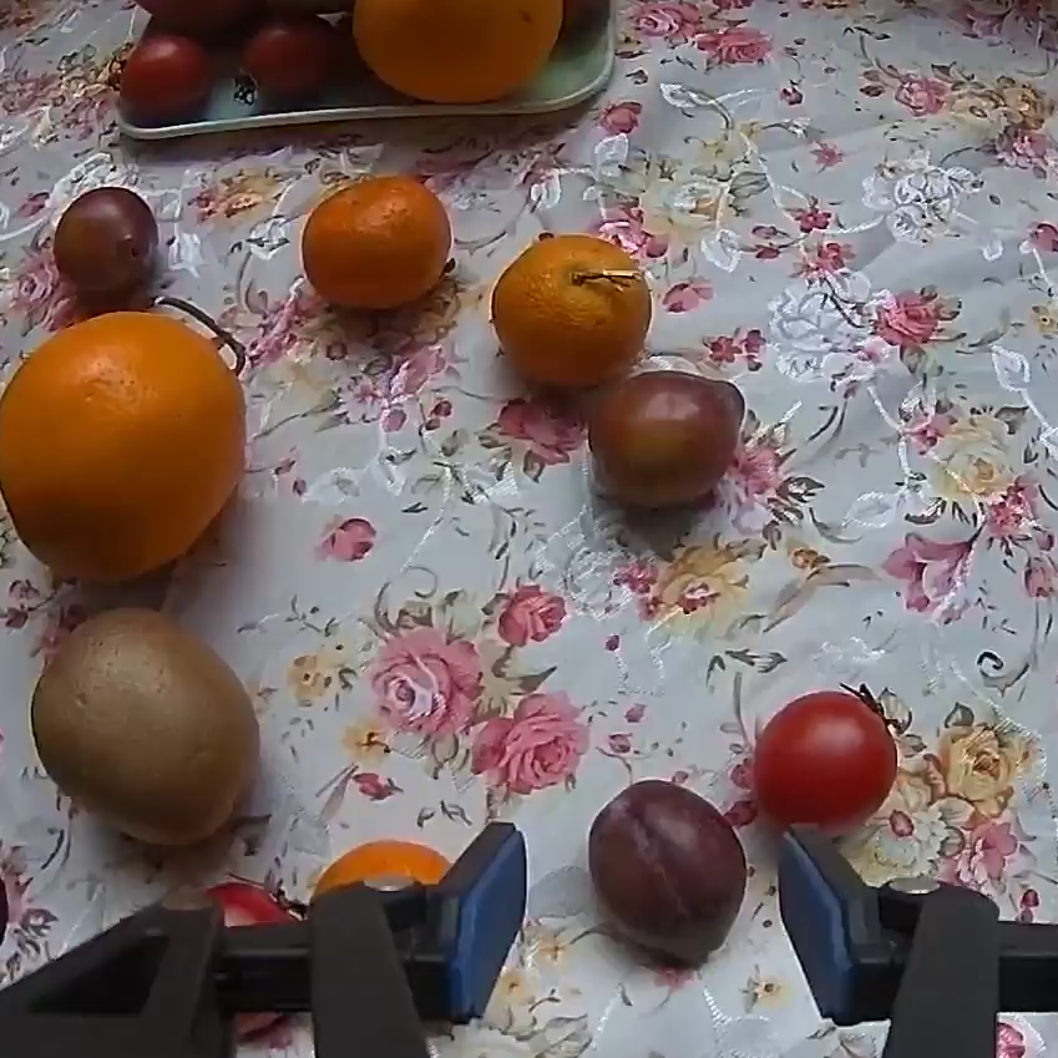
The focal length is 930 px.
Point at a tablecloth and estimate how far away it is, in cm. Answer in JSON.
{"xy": [1013, 299], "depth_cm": 27.5}
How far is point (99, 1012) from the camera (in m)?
0.068
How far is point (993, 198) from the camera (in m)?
0.289
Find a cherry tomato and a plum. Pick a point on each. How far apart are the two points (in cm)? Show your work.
Cherry tomato: pixel (826, 760), depth ≈ 20.5 cm
Plum: pixel (667, 887), depth ≈ 19.1 cm
Difference across the image ≈ 4.4 cm
Depth difference = 20.5 - 19.1 = 1.4 cm
Straight-line distance = sqrt(difference across the image^2 + depth difference^2) = sqrt(4.4^2 + 1.4^2) = 4.6 cm
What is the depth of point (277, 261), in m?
0.253
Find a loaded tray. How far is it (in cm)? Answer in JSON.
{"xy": [365, 106], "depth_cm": 26.5}
